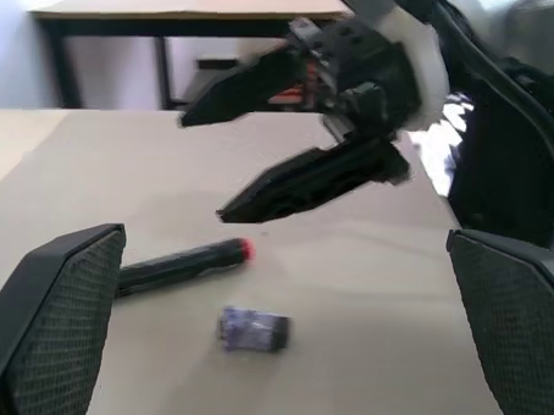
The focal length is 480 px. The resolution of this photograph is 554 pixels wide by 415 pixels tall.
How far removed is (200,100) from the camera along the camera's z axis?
0.268 metres

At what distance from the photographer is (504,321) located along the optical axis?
0.271 ft

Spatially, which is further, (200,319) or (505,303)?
(200,319)

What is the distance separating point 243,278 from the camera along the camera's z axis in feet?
1.055

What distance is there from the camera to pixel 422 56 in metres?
0.214

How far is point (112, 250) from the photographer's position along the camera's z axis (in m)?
0.096

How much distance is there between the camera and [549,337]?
7.1 cm

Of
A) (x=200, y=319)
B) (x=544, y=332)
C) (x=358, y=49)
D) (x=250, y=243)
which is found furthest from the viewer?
(x=250, y=243)

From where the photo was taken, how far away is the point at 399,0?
0.198 meters

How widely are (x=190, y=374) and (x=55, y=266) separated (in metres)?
0.195

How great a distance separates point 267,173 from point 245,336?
9.5cm

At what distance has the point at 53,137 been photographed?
54.3 centimetres

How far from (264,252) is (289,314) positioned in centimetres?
6.7

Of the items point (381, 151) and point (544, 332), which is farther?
point (381, 151)

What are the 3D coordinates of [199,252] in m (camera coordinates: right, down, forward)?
(-0.053, 0.030, 0.323)

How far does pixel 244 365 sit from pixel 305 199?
0.318 ft

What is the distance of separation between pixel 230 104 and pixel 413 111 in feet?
0.332

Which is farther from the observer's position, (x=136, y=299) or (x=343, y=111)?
(x=136, y=299)

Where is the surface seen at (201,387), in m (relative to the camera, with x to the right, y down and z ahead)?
(-0.039, 0.093, 0.245)

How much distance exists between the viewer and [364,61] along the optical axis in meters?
0.216

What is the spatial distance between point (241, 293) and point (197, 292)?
28mm

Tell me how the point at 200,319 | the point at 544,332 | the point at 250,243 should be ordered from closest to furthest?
the point at 544,332 < the point at 200,319 < the point at 250,243

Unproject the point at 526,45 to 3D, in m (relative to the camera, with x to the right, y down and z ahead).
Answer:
(0.126, -0.082, 0.249)
